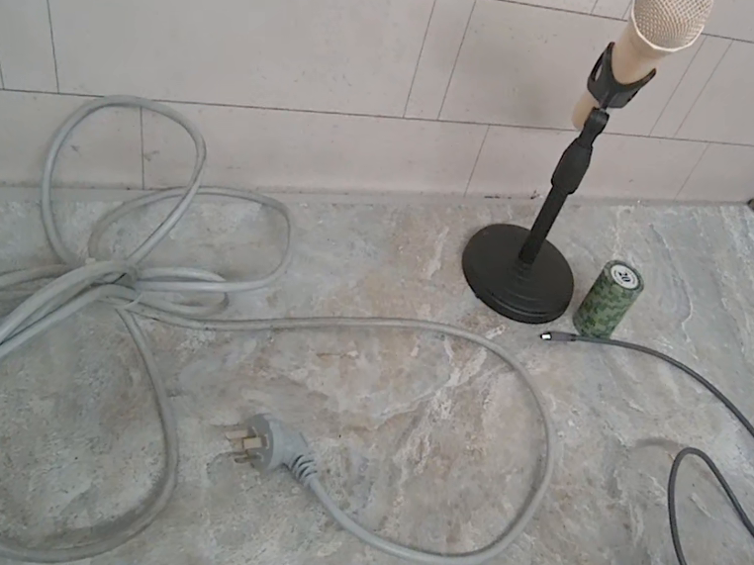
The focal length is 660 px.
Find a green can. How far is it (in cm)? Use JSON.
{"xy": [606, 303], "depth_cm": 59.5}
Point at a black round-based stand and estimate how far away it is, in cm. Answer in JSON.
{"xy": [526, 291], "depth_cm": 60.8}
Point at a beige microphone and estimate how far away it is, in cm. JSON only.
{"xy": [672, 6], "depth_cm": 40.8}
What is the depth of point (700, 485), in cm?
54.8
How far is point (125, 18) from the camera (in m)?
0.51
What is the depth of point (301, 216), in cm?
60.2
